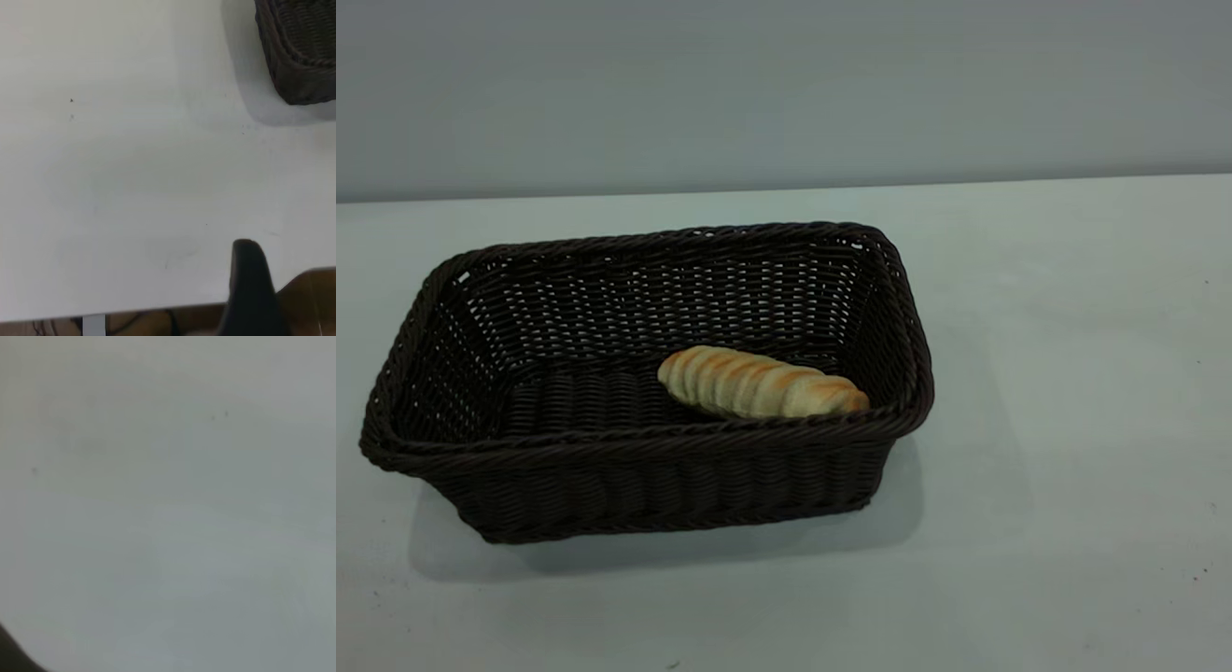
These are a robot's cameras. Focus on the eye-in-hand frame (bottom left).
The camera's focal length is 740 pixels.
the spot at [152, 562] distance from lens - 42.5 centimeters
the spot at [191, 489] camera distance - 43.9 centimeters
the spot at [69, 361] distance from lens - 46.8 centimeters
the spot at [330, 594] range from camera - 41.6 centimeters
